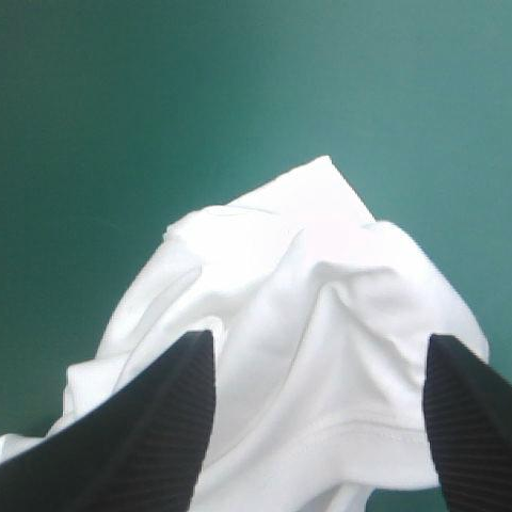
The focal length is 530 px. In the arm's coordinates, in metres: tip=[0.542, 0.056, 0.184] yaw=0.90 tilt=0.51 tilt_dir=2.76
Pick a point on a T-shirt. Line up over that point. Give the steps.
T-shirt: pixel (305, 287)
Going straight down, the gripper lands at: (342, 347)
Gap right in the picture ≈ -0.011 m
Gap up in the picture ≈ 0.020 m
Picture right, in the arm's axes = (cos(yaw), sin(yaw)) = (cos(0.90), sin(0.90)) = (0.622, 0.783)
Picture up, in the arm's axes = (-sin(yaw), cos(yaw)) = (-0.783, 0.622)
Move = gap right × picture right + gap up × picture up = -0.011 × (0.622, 0.783) + 0.020 × (-0.783, 0.622) = (-0.023, 0.004) m
New position = tip + move = (0.542, 0.056) + (-0.023, 0.004) = (0.519, 0.060) m
Length of the move = √((-0.023)² + 0.004²) = 0.023 m
Lined up already (within 0.02 m)? 0.023 ≥ 0.02, so no
